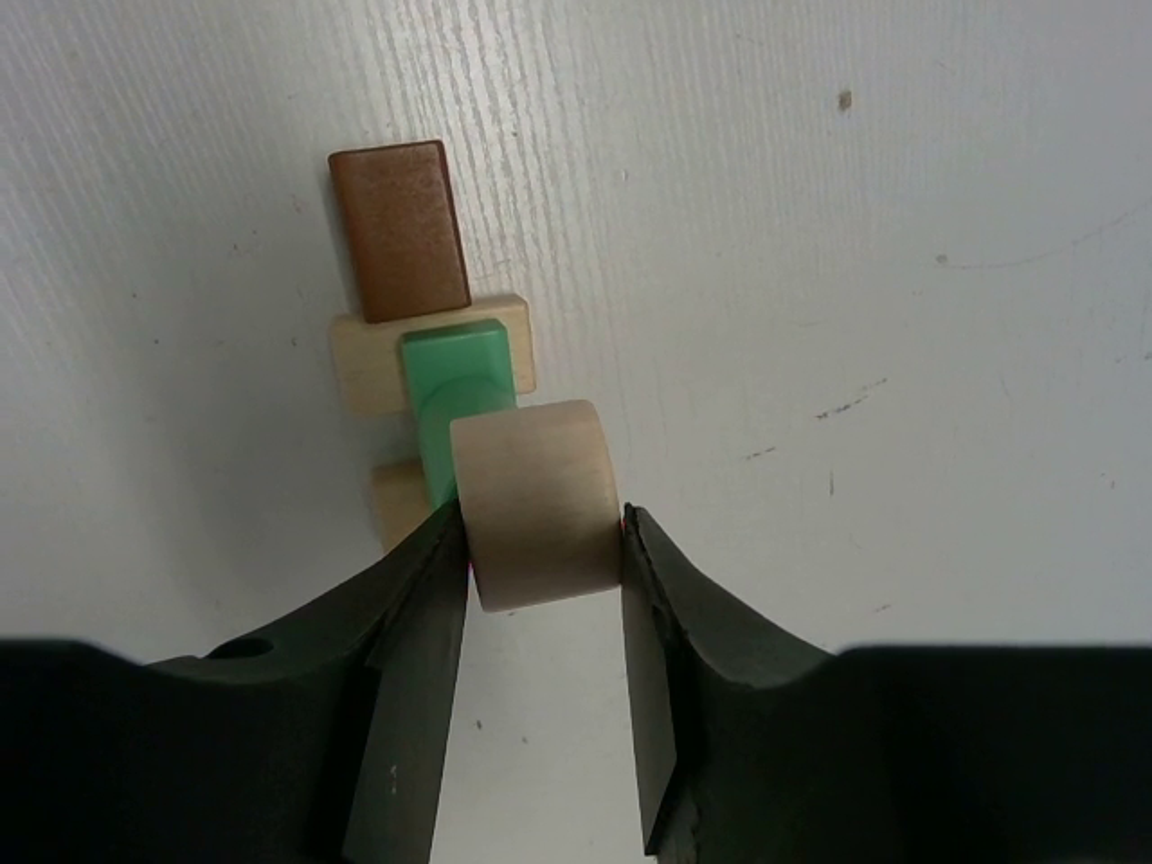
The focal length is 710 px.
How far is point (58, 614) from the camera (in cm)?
22.3
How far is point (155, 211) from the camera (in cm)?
19.4
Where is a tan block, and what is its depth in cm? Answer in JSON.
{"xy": [366, 350], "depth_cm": 20.7}
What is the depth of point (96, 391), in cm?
20.5
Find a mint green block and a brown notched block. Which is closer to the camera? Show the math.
Mint green block: pixel (458, 368), depth: about 20.3 cm
Brown notched block: pixel (393, 193), depth: about 18.3 cm
Depths: 18.3 < 20.3
Closer: brown notched block
